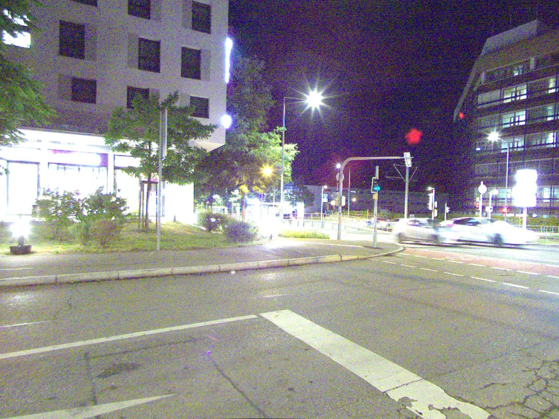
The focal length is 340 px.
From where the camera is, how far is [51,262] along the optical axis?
689 cm

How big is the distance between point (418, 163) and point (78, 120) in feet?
111

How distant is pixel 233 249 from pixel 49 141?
14.0m

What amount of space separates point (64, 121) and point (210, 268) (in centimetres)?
1539

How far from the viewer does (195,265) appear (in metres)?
7.68

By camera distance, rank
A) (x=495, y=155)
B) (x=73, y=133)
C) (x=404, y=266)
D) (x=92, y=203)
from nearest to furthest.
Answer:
(x=404, y=266) < (x=92, y=203) < (x=73, y=133) < (x=495, y=155)

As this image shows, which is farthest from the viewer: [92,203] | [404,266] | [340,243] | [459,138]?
[459,138]

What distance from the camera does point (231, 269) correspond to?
26.6 ft

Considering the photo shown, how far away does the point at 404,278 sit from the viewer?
25.5ft

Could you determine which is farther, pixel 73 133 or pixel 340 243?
pixel 73 133

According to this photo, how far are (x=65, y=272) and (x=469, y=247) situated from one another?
52.0 feet

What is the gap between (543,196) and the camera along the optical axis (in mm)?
58633

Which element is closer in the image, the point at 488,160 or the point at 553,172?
the point at 553,172

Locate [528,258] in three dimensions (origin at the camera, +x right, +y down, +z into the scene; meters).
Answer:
(8.47, 1.62, 12.13)

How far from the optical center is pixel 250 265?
850cm

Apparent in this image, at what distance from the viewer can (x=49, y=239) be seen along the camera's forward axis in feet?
32.4

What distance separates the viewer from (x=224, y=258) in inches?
336

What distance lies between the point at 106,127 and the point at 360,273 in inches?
560

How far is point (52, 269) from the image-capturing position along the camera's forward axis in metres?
6.38

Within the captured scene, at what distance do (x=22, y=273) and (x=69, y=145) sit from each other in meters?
14.6

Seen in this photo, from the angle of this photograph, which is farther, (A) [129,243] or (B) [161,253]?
(A) [129,243]

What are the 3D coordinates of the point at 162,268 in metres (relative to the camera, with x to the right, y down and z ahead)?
(-2.49, 1.20, 7.18)

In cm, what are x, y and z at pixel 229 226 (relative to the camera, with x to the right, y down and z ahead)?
(-179, 59, 1218)
